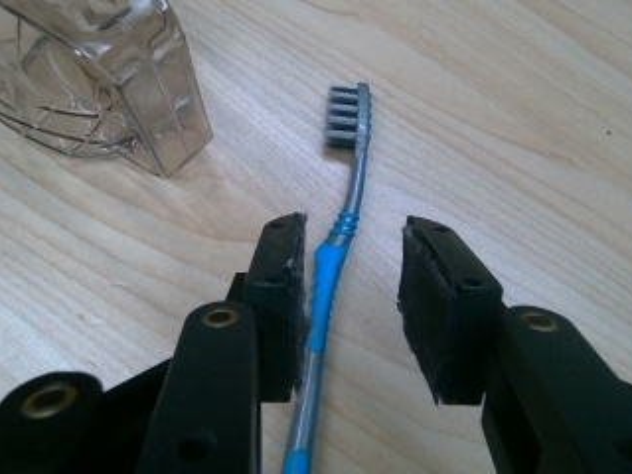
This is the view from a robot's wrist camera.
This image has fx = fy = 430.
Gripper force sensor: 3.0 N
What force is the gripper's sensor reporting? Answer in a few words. 3.0 N
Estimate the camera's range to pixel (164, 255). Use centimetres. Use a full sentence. The distance between the lens and pixel (164, 255) is 15.9 cm.
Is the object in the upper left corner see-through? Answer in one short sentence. Yes, the object in the upper left corner is see-through.
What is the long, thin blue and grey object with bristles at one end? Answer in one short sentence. It is a toothbrush.
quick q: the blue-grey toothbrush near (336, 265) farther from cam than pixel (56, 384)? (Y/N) Y.
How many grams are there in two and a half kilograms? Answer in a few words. 2,500 grams
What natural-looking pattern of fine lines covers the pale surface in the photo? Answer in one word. Woodgrain
